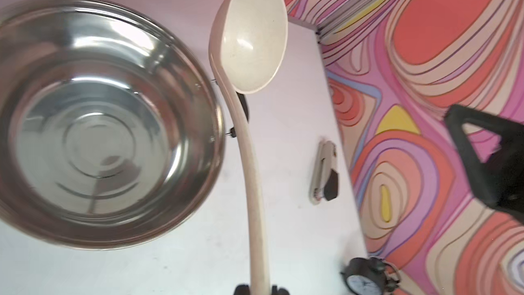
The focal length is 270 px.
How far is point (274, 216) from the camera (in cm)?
55.1
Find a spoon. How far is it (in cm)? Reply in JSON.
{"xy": [247, 42], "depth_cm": 24.3}
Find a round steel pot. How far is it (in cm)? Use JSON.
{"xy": [82, 128], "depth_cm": 37.5}
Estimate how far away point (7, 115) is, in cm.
30.2
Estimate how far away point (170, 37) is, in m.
0.354
